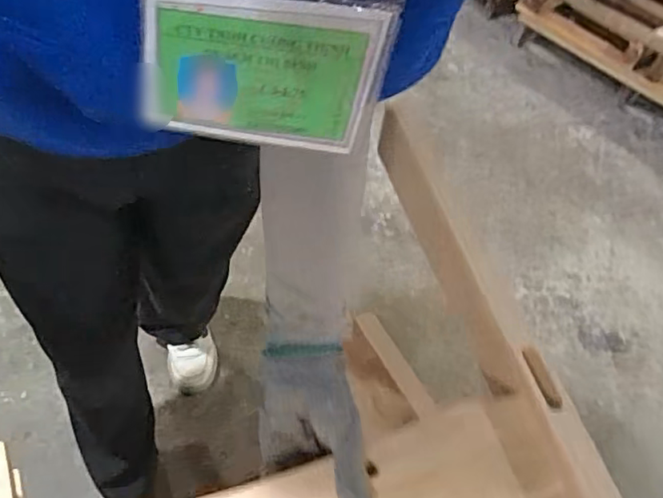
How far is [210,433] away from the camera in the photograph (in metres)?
1.116

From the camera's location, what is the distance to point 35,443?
0.976 m

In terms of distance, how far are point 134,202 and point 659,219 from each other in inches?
57.90

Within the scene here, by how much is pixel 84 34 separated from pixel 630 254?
1.601 m

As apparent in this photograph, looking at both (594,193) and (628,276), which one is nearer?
(628,276)

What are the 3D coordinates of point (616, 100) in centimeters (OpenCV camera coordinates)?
(91.2, -49.3, 205.1)

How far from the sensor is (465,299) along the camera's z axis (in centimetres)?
55.6

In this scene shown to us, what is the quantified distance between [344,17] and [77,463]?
1.016 metres

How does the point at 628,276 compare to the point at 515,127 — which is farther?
the point at 515,127

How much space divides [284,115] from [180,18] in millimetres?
60

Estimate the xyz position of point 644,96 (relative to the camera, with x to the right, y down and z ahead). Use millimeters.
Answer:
(952, -479, 1956)

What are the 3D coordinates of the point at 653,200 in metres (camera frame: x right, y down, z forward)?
(0.832, -0.135, 1.681)

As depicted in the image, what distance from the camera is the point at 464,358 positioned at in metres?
1.214

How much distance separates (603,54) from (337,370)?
6.486 ft

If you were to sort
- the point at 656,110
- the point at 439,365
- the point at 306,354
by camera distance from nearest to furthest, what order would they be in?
1. the point at 306,354
2. the point at 439,365
3. the point at 656,110

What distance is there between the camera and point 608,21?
2086 millimetres

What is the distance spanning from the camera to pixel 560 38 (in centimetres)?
217.5

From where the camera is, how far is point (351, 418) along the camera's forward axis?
0.454m

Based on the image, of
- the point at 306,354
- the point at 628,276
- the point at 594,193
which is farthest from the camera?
the point at 594,193

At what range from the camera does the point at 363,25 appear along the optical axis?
0.223 m

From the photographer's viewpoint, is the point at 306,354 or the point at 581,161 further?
the point at 581,161

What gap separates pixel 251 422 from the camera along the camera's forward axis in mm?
1158

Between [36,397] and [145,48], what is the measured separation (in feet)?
3.304
